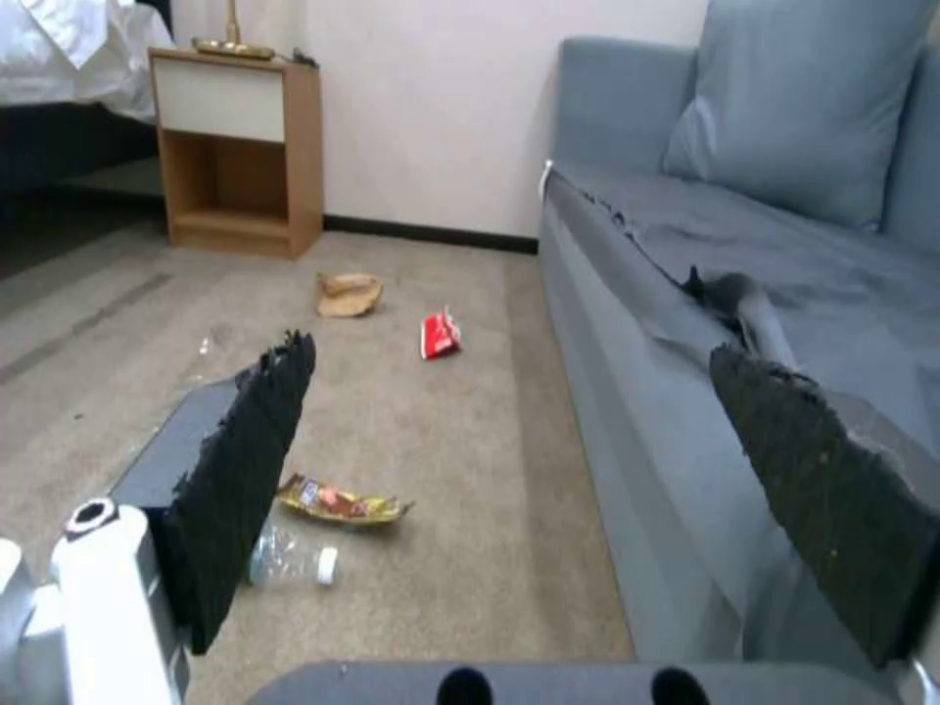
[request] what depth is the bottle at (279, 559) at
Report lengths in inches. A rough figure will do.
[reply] Depth: 25 in.
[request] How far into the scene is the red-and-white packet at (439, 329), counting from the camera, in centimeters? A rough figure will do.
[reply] 117 cm.
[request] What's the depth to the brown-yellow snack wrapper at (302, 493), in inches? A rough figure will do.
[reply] Estimated at 28 in.
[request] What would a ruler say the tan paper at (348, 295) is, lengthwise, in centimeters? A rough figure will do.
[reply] Approximately 16 cm.
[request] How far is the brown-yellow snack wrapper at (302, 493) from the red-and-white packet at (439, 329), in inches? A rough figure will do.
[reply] It comes to 21 in.
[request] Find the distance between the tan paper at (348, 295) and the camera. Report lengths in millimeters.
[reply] Somewhere near 1256 mm.
